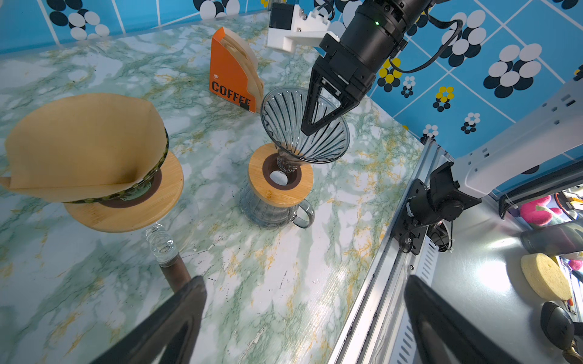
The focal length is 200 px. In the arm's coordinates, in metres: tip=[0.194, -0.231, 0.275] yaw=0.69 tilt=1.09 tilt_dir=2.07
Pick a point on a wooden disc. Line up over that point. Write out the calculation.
Wooden disc: pixel (106, 219)
Spot straight below the gripper: (241, 307)
Offset right in the image ≈ -0.148 m
Offset up in the image ≈ 0.063 m
Image right, in the arm's axes = (cos(yaw), sin(yaw)) = (cos(0.69), sin(0.69)) = (0.771, 0.637)
Image up, in the arm's axes = (-sin(yaw), cos(yaw)) = (-0.637, 0.771)
Move = offset right × image right + offset up × image up = -0.148 × (0.771, 0.637) + 0.063 × (-0.637, 0.771) = (-0.154, -0.046) m
Goal = tip + move = (0.194, -0.231) + (-0.154, -0.046) = (0.040, -0.277) m
Distance to move = √((-0.154)² + (-0.046)²) = 0.161 m
Lined up to begin with (within 0.02 m)? 0.161 ≥ 0.02, so no
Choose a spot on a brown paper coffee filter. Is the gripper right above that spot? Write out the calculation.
Brown paper coffee filter: pixel (88, 144)
Spot straight below the gripper: (241, 307)
Offset right in the image ≈ -0.170 m
Offset up in the image ≈ 0.112 m
Image right, in the arm's axes = (cos(yaw), sin(yaw)) = (cos(0.69), sin(0.69)) = (0.771, 0.637)
Image up, in the arm's axes = (-sin(yaw), cos(yaw)) = (-0.637, 0.771)
Move = offset right × image right + offset up × image up = -0.170 × (0.771, 0.637) + 0.112 × (-0.637, 0.771) = (-0.202, -0.022) m
Goal = tip + move = (0.194, -0.231) + (-0.202, -0.022) = (-0.008, -0.253) m
Distance to move = √((-0.202)² + (-0.022)²) = 0.203 m
Lined up (within 0.02 m)? 0.203 ≥ 0.02, so no
